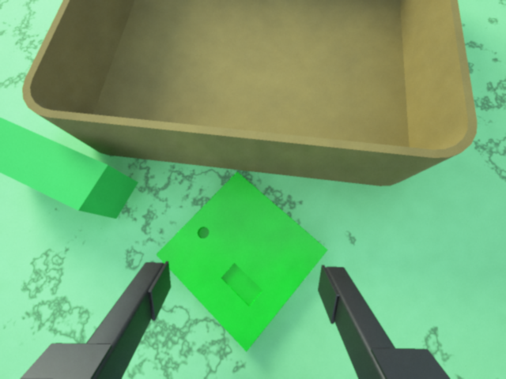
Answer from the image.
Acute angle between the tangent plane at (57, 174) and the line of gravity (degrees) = 90
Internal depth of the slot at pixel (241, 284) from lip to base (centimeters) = 0.3
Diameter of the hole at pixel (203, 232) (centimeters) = 1.0
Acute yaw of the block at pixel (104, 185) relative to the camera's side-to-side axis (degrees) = 24
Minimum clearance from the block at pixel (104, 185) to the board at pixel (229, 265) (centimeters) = 5.3
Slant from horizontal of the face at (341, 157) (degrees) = 90
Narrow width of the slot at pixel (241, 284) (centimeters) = 1.5
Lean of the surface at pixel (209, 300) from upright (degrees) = 90
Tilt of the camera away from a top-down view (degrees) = 16
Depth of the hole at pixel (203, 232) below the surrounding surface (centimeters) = 0.6
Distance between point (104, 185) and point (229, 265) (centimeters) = 11.5
